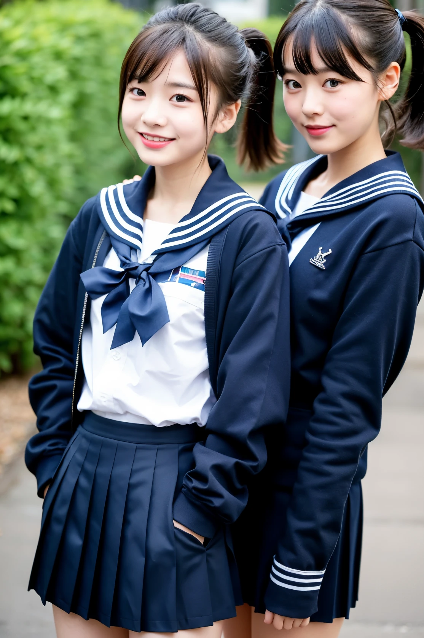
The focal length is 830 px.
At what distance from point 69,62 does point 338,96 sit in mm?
4122

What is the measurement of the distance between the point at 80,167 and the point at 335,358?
5.29m

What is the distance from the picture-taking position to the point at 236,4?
26176mm

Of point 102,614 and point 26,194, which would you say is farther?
point 26,194

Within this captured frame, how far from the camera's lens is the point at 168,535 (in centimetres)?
165

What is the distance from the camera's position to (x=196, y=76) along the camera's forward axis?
1688 mm

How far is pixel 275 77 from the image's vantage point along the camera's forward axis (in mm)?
2065

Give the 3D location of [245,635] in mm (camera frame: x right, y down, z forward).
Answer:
(84, 797, 2079)

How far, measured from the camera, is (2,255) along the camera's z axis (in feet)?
14.9

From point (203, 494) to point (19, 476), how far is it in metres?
2.66

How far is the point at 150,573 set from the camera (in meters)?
1.65

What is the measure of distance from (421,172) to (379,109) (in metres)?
9.19

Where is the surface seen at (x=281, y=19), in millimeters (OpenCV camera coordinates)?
(1518, -6518, 17973)

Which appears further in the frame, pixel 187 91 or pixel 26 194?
pixel 26 194

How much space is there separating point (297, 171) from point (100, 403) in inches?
32.2

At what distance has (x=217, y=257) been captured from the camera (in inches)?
66.5

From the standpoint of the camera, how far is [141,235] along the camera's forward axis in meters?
1.79

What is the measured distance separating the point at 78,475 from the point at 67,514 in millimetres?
86

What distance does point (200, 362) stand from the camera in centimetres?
172

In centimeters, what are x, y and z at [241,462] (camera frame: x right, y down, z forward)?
(6, 28, 163)

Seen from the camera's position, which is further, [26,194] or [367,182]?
[26,194]
